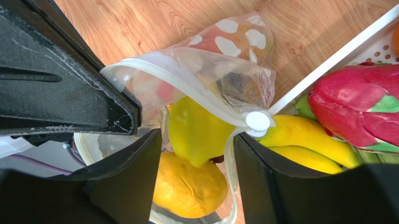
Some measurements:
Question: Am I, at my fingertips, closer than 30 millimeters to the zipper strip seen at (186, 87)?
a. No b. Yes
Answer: a.

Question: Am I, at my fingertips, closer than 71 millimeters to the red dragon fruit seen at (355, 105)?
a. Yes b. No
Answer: b.

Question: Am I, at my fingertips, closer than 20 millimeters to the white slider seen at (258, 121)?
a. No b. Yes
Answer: a.

